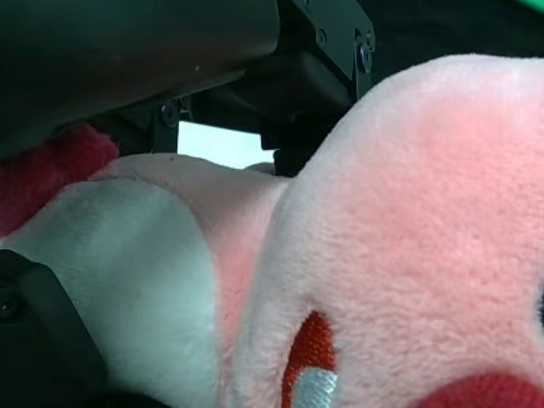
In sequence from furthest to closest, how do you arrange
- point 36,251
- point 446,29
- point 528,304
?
point 446,29 > point 36,251 > point 528,304

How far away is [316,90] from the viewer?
0.122 meters

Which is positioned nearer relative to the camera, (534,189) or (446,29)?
(534,189)

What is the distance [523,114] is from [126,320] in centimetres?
6.3

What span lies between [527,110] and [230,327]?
5.2cm

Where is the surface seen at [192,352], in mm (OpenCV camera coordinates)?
(-12, 23, 87)

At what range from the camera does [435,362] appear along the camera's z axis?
2.51 inches

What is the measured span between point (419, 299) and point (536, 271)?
13 millimetres

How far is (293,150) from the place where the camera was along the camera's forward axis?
13.5 centimetres

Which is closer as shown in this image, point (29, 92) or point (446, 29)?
point (29, 92)

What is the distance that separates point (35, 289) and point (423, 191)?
54mm

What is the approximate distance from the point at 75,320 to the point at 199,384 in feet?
0.069

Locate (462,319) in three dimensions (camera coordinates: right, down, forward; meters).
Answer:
(0.022, 0.013, 0.064)

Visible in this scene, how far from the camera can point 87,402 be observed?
0.085 metres

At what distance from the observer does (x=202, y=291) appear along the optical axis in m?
0.088

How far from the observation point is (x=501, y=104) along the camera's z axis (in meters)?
0.072

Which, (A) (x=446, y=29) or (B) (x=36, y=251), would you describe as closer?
(B) (x=36, y=251)

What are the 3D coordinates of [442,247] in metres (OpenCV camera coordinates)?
(0.020, 0.005, 0.067)

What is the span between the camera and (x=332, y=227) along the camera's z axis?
2.94 inches

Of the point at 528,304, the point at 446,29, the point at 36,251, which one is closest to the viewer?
the point at 528,304

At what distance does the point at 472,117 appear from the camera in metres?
0.072

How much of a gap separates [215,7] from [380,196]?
1.31 inches

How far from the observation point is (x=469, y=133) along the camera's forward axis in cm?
7.1
